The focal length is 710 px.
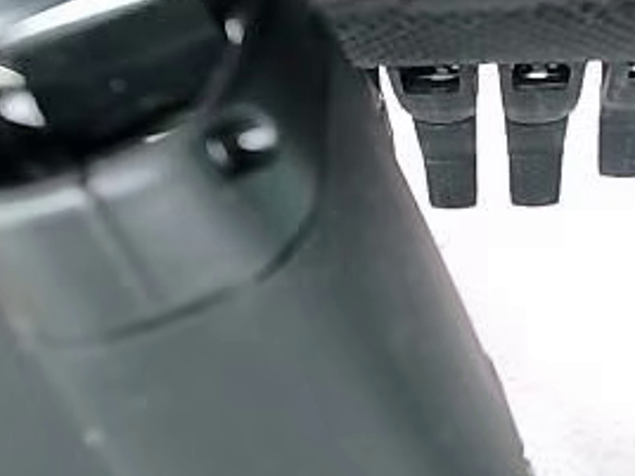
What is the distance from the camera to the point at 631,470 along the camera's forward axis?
483mm

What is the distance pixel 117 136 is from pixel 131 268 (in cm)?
1.0

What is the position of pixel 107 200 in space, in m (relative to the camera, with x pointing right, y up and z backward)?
(-0.014, 0.002, -0.052)

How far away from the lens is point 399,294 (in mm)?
62

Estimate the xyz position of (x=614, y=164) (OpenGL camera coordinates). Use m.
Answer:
(0.060, 0.015, -0.137)

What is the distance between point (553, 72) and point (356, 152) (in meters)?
0.056

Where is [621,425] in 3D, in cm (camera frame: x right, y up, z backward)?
(22.4, -13.9, -49.1)

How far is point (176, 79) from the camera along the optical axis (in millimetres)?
55

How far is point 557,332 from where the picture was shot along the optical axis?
53.1cm

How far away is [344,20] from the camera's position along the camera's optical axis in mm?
69

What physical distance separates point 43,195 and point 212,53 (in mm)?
15

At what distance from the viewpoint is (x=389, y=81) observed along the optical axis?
10.4cm

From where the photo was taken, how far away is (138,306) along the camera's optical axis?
5.4cm

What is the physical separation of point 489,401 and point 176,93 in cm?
4.2

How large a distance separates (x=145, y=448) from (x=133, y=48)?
3.0 cm

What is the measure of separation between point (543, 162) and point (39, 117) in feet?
0.345

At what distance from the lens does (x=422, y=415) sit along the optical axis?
62mm

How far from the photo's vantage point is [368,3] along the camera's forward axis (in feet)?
0.215
